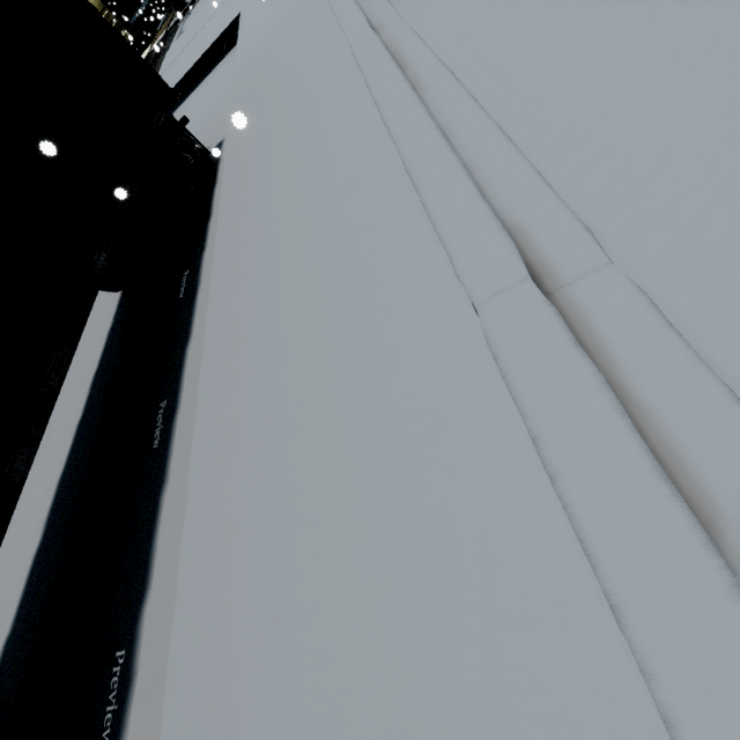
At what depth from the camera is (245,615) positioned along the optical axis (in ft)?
6.91

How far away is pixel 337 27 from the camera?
18.6 ft

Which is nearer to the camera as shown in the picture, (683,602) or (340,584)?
(683,602)

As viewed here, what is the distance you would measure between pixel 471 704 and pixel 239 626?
1.33 m

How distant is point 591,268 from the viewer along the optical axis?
204 centimetres

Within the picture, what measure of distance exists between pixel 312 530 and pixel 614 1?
4.53 m

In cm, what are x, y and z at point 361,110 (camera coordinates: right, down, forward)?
(-9, -279, 398)

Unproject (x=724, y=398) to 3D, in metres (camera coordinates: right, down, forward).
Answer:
(1.44, 0.11, 1.50)

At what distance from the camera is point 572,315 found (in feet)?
6.52

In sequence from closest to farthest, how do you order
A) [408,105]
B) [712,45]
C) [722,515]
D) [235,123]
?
[722,515], [712,45], [408,105], [235,123]

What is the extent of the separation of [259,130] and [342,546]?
20.0 ft

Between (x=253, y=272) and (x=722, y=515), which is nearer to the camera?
(x=722, y=515)

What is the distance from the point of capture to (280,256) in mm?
3625

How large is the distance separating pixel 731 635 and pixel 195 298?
603 centimetres

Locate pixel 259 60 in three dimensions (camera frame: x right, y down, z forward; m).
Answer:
(-2.25, -6.29, 7.52)

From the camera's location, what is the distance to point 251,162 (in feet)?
17.1

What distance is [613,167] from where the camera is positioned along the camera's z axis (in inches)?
91.3

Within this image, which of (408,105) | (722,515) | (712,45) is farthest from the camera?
(408,105)

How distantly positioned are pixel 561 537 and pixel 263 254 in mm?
3569

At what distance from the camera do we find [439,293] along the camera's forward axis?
232 cm

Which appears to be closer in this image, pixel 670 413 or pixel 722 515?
pixel 722 515

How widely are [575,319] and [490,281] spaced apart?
1.60 feet

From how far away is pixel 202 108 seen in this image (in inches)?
432
